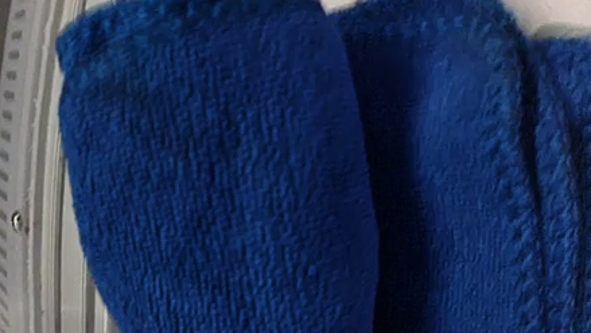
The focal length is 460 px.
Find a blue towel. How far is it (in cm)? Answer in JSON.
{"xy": [210, 126], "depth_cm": 6.9}
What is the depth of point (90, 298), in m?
0.178
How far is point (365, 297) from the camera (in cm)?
7.3
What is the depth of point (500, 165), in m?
0.075
